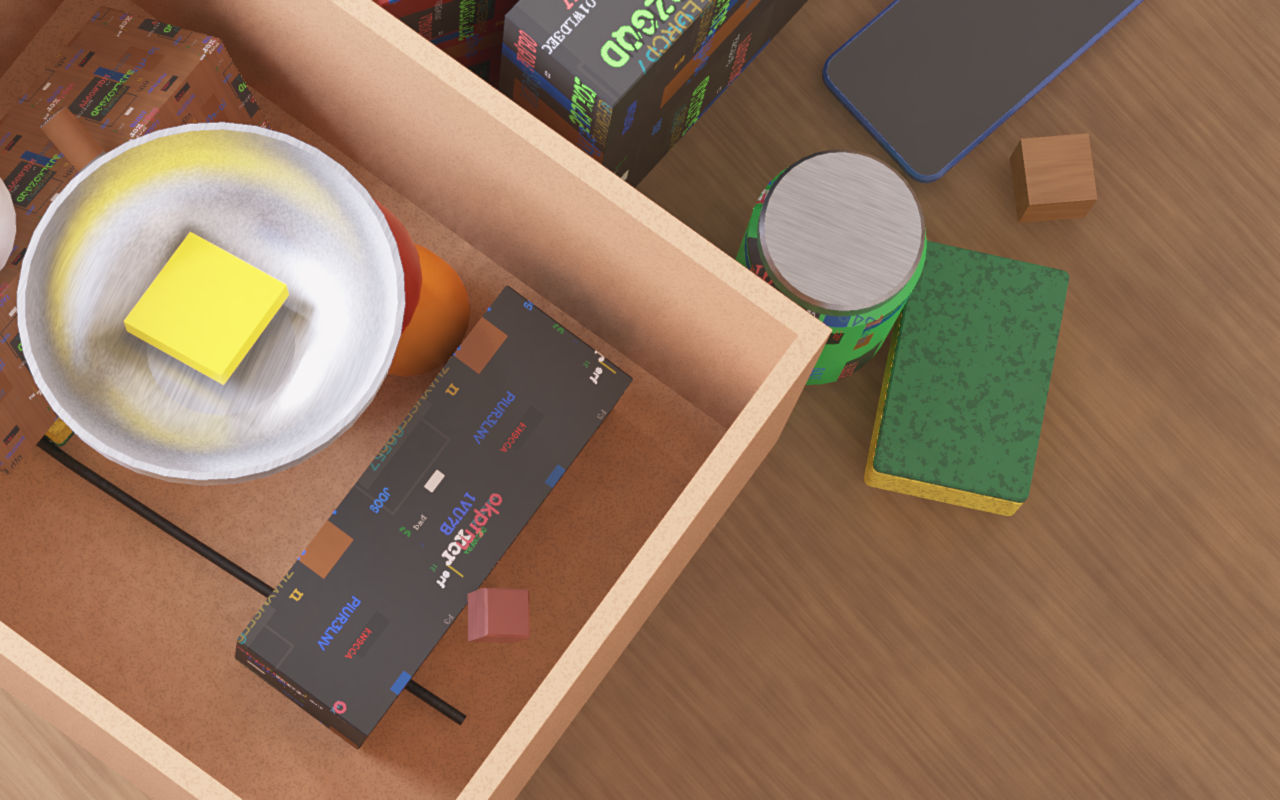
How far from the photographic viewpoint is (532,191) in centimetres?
153.2

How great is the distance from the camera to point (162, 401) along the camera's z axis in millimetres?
1510

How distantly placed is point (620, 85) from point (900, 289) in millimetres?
160

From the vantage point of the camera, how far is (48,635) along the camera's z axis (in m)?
1.63

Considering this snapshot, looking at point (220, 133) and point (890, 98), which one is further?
point (890, 98)

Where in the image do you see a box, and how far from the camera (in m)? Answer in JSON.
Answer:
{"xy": [431, 517], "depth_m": 1.574}

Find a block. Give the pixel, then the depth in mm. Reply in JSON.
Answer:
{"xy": [498, 615], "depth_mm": 1551}

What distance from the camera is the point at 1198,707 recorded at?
166.1 centimetres

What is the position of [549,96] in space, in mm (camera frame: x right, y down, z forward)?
(-38, -129, 1539)

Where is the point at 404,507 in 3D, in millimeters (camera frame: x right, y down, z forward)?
(-102, 47, 1573)

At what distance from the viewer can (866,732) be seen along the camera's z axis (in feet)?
5.41

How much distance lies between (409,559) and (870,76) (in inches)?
13.14

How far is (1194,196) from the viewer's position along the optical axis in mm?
1714

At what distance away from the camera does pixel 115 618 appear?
5.365ft

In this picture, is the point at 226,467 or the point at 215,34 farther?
the point at 215,34

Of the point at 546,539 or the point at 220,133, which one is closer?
the point at 220,133

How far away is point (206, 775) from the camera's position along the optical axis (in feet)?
4.62

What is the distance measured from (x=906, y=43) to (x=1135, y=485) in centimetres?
23.4

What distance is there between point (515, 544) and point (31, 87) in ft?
0.98
